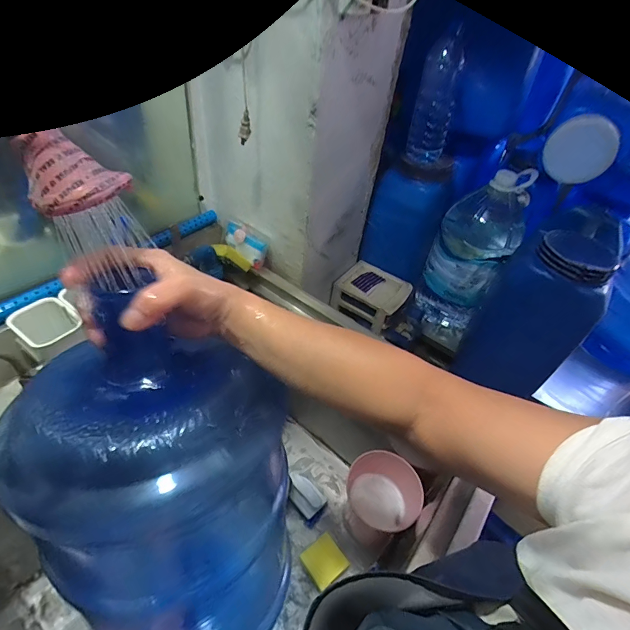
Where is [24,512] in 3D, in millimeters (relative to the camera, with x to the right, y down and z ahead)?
(-209, 142, 266)

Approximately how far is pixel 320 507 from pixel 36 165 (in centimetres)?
78.1

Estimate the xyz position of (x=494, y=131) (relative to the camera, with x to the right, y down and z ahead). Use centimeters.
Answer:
(44.8, -45.7, 92.0)

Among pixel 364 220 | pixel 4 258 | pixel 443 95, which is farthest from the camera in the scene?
pixel 364 220

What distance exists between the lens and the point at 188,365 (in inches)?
13.66

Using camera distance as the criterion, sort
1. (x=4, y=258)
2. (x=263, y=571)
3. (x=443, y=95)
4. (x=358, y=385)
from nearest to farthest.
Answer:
(x=358, y=385)
(x=263, y=571)
(x=4, y=258)
(x=443, y=95)

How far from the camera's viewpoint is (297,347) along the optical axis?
344 mm

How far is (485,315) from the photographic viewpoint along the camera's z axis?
0.833 meters

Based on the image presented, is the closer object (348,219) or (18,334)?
(18,334)

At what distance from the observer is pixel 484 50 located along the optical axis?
0.826 metres

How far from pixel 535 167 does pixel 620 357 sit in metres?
0.563

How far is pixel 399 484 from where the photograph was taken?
792 mm

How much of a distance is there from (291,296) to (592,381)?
89.2 centimetres

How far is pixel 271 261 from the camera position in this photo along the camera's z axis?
807mm

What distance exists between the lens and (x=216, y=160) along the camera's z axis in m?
0.726

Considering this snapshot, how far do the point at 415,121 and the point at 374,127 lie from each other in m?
0.140

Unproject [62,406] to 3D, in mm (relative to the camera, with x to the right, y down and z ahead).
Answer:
(-205, 74, 300)

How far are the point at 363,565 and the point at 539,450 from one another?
0.684m

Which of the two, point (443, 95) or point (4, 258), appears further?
point (443, 95)

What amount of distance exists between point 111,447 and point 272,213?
543mm

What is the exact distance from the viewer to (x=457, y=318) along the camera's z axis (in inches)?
40.48

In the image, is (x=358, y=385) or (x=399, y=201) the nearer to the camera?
(x=358, y=385)

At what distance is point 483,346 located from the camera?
904mm
